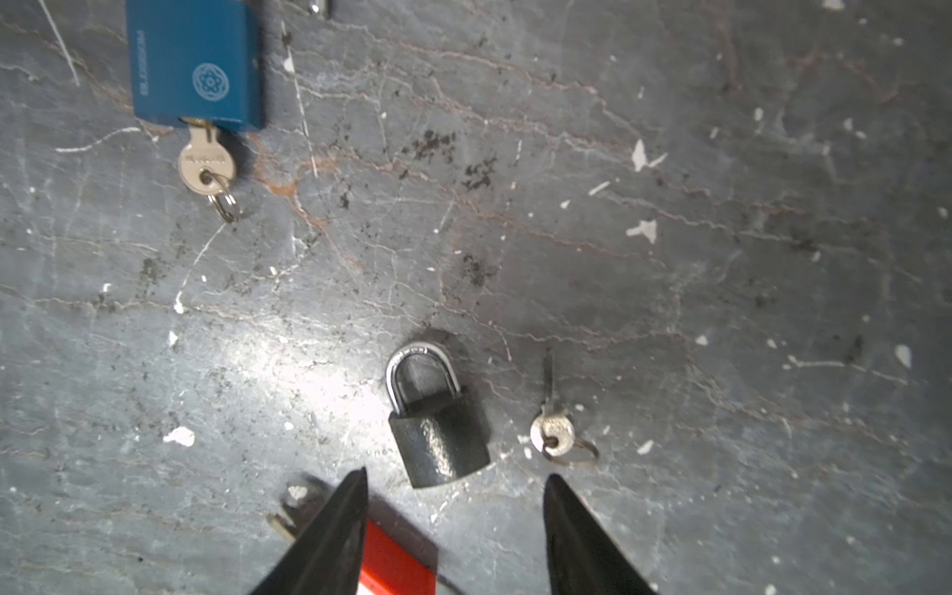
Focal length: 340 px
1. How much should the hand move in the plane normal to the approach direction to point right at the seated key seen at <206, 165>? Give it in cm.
8.3 centimeters left, then 7.4 centimeters up
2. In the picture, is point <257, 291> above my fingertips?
yes
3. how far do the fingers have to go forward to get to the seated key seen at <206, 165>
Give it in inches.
approximately 2.4 inches
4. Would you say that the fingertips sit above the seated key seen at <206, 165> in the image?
no
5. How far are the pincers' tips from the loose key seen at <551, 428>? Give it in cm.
approximately 5.6 centimeters
